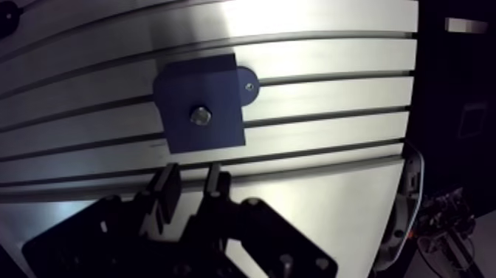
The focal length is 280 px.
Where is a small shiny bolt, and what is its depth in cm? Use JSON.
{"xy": [200, 117], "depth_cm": 24.8}
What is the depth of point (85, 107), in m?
0.316
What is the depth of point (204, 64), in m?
0.263
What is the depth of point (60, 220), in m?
0.388
